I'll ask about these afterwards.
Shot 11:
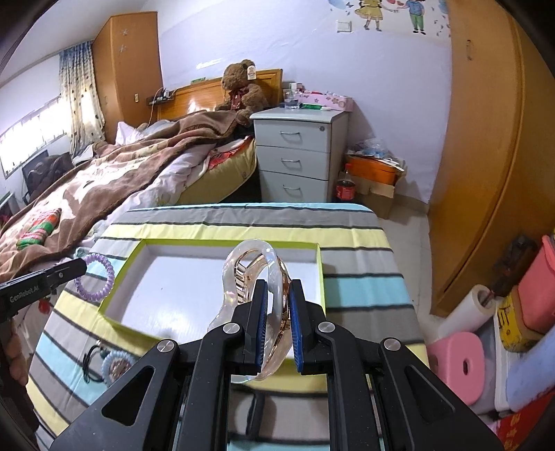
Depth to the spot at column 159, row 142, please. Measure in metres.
1.097 metres.
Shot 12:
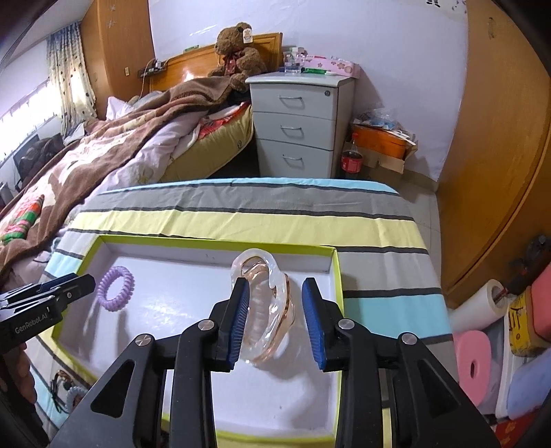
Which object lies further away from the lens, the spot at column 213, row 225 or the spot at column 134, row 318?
The spot at column 213, row 225.
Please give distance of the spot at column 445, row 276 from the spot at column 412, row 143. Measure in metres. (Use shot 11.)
0.843 metres.
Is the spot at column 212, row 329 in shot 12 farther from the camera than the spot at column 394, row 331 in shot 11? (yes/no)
No.
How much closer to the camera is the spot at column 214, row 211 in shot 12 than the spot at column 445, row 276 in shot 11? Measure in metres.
0.352 metres.
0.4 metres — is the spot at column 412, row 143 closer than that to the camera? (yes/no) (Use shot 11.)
No.
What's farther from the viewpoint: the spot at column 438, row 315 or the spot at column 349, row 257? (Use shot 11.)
The spot at column 438, row 315.
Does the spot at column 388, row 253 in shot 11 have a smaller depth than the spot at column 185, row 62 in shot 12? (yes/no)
Yes.
